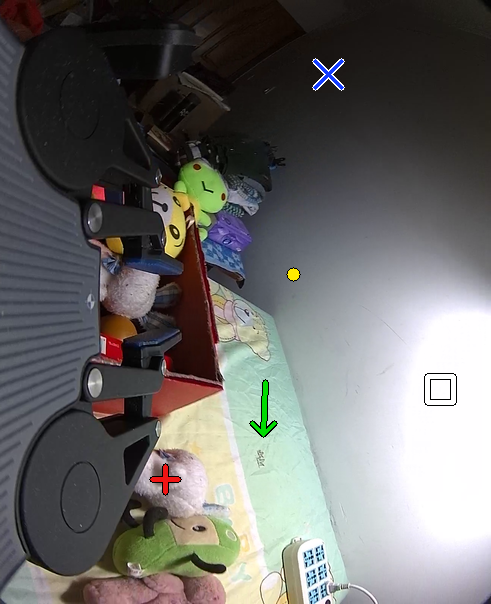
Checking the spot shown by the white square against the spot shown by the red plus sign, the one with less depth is the spot shown by the red plus sign.
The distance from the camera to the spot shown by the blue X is 111.0 centimetres.
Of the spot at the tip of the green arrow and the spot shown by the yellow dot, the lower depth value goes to the spot at the tip of the green arrow.
